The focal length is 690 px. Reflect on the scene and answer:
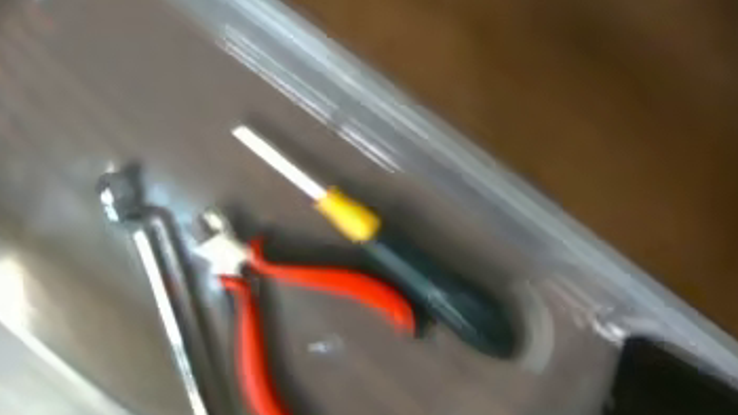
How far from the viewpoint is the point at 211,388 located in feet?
0.982

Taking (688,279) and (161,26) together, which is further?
(688,279)

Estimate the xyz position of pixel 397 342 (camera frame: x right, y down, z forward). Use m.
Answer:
(0.011, 0.057, 0.303)

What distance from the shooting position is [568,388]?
1.013ft

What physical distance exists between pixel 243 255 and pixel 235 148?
47 millimetres

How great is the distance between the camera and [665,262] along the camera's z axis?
0.308 meters

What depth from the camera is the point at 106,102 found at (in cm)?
28.7

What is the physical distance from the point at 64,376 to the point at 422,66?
0.208 meters

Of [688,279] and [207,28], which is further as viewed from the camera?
[688,279]

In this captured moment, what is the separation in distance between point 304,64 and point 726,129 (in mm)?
181

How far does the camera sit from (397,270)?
0.295 metres

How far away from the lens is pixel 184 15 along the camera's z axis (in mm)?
287

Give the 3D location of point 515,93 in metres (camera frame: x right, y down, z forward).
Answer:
(0.062, -0.049, 0.299)

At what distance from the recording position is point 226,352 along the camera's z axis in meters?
0.299

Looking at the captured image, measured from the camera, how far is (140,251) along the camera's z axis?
0.961ft

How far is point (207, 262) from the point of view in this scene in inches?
11.62

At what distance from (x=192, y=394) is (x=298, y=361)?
4.8 cm

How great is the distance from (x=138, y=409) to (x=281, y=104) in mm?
148

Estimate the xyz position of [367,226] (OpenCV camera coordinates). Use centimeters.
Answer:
(-0.1, 0.7, 28.8)

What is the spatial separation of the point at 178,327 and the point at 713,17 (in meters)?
0.265
